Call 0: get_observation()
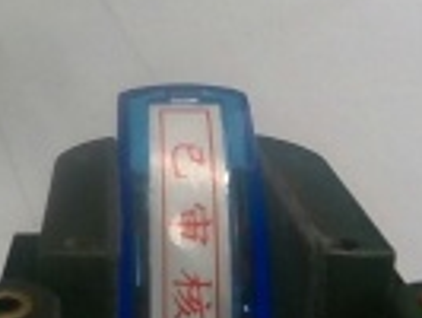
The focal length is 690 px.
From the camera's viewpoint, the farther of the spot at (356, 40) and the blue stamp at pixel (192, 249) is the spot at (356, 40).
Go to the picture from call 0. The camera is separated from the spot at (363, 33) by 42.0 cm.
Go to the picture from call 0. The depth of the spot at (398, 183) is 34.1 cm.
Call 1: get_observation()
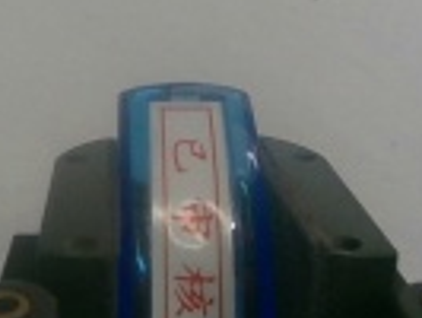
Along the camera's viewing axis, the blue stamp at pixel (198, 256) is 9.1 cm out.
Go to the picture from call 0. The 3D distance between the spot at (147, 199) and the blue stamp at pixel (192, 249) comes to 0.9 cm.
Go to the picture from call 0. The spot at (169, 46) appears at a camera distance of 41.9 cm.
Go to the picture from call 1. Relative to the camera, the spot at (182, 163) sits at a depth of 9.6 cm.
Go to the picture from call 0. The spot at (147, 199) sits 9.2 cm from the camera.
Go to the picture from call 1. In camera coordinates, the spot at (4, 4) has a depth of 19.0 cm.
